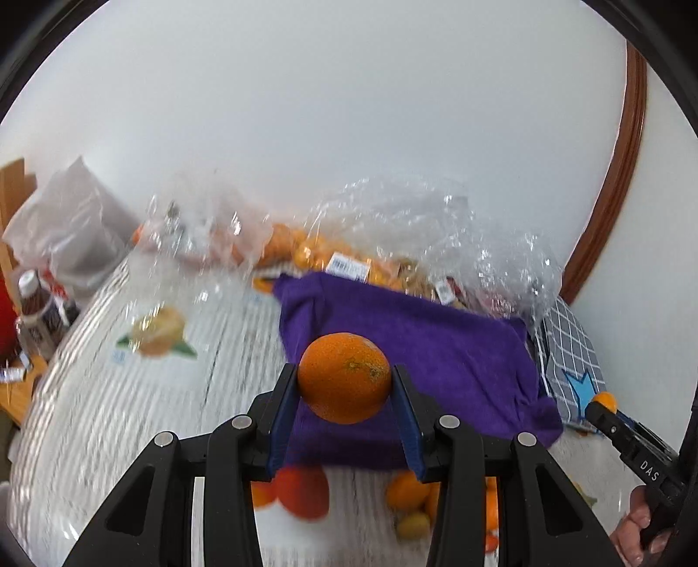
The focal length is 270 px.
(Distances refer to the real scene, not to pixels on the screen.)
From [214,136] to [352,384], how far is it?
1.440 ft

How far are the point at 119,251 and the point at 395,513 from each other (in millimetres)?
544

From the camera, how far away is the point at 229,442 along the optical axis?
0.07 metres

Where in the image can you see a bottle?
(35, 300)

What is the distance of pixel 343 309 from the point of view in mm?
330

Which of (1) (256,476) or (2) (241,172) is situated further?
(2) (241,172)

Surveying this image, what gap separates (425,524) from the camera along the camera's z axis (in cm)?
14.2

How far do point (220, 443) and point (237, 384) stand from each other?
16.5 centimetres

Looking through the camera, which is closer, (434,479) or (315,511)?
(434,479)

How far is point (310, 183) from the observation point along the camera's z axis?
1.330ft

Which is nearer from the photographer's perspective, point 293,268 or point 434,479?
point 434,479

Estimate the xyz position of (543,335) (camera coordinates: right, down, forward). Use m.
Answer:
(0.364, 0.061, 0.391)

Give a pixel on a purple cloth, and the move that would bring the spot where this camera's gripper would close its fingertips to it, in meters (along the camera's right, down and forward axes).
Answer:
(437,349), offset (0.121, 0.026, 0.201)

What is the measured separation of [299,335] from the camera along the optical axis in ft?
0.79

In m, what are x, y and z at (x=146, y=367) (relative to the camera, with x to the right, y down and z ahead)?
(-0.178, 0.058, 0.188)

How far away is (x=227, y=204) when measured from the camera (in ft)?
0.96

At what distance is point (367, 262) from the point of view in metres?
0.39

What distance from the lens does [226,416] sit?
0.19 meters

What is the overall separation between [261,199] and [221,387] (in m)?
0.32
